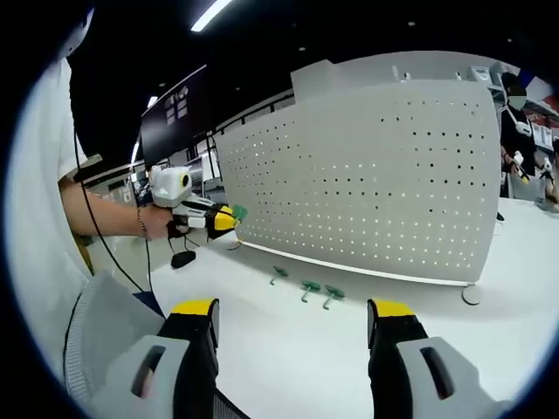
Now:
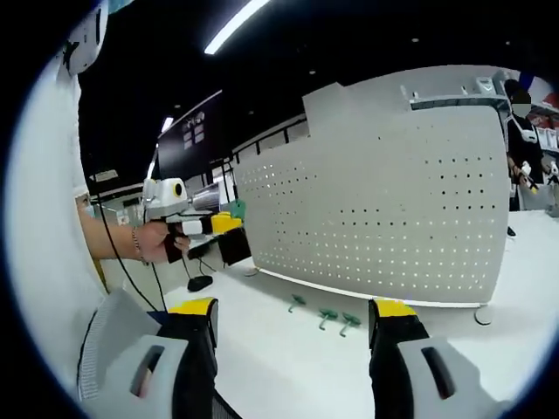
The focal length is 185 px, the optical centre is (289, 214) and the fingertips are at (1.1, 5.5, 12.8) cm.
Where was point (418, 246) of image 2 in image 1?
[404, 218]
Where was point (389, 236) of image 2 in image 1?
[374, 206]
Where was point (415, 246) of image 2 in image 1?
[400, 218]
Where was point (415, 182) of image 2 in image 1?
[402, 153]
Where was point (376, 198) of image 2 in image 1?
[362, 168]
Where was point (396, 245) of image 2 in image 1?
[380, 216]
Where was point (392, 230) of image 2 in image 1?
[377, 200]
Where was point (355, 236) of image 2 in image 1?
[338, 206]
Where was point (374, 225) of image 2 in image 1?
[358, 195]
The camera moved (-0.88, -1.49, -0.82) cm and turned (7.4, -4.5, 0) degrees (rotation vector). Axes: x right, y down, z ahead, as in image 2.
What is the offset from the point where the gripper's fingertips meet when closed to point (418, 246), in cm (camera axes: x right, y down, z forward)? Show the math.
Match in image 1: (404, 218)
Lens distortion: too large to triangulate
Depth by eye ≈ 27.5 cm
Right of the camera ≈ 23.5 cm
Down from the camera ≈ 5.8 cm
Offset = (right, down, depth) - fingertips = (23.5, 5.8, 27.5) - (1.1, 5.5, 12.8) = (22.4, 0.3, 14.7) cm
Between the fingers? no
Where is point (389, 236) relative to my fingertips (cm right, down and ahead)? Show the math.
Match in image 1: (374, 206)
Lens distortion: too large to triangulate
Depth by eye ≈ 31.2 cm
Right of the camera ≈ 18.9 cm
Down from the camera ≈ 4.1 cm
Offset = (right, down, depth) - fingertips = (18.9, 4.1, 31.2) - (1.1, 5.5, 12.8) = (17.8, -1.4, 18.4) cm
Between the fingers? no
